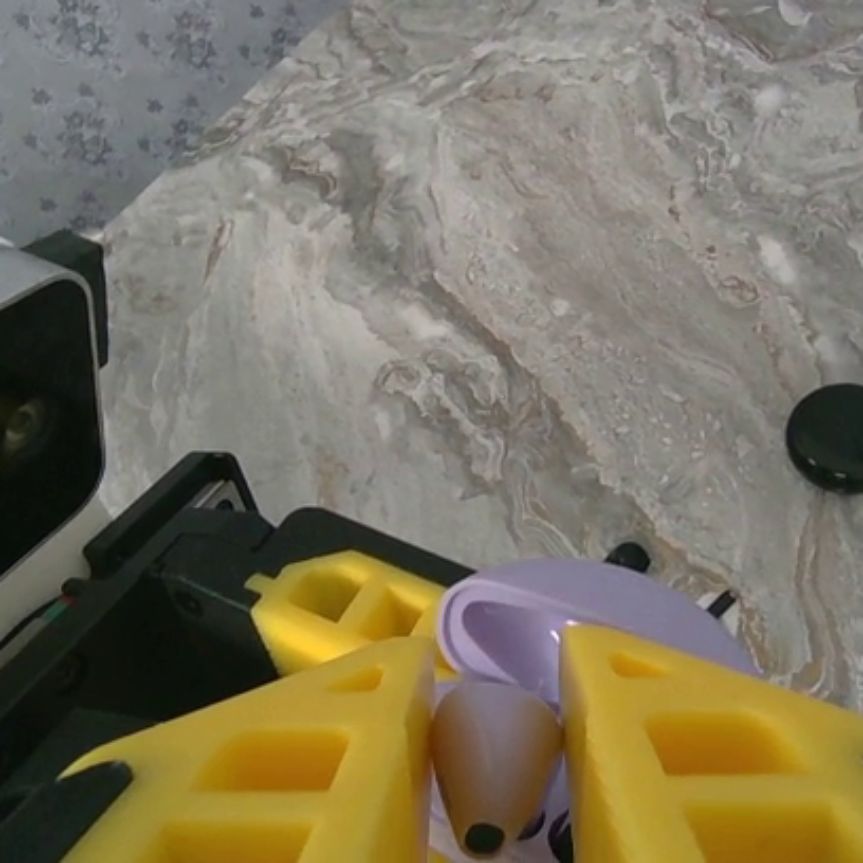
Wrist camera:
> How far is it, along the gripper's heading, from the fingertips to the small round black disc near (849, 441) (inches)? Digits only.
9.0
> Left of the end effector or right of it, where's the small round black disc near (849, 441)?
right
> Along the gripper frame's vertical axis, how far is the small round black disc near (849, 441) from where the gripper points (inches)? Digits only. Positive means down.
4.2
